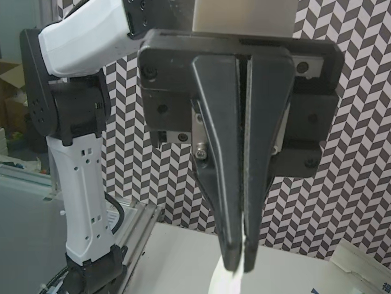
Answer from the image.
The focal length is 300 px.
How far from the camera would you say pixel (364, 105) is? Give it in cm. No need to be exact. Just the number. 63
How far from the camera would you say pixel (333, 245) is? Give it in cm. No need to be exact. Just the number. 78
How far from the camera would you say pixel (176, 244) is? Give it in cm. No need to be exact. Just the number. 77
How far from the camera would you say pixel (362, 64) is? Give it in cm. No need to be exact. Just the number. 60
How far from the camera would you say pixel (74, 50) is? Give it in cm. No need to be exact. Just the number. 34
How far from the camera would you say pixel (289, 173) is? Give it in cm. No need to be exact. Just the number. 17
